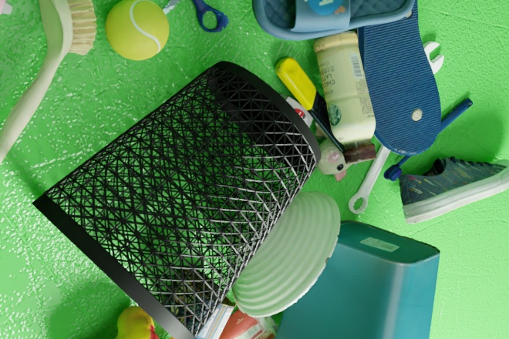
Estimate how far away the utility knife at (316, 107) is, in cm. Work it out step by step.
Opposite edges: (278, 62), (351, 161)
Physical size parallel to the image plane ≈ 15.7 cm
Size in the image = √((351 − 278)² + (161 − 62)²) = 123 px
Focal length ≈ 710 px
Depth = focal length × physical size ÷ size in the image = 710 × 15.7 ÷ 123 = 90.6 cm
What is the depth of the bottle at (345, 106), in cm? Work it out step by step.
Opposite edges: (334, 34), (361, 162)
Physical size parallel to the image plane ≈ 16.3 cm
Size in the image = √((361 − 334)² + (162 − 34)²) = 131 px
Depth = focal length × physical size ÷ size in the image = 710 × 16.3 ÷ 131 = 88.3 cm
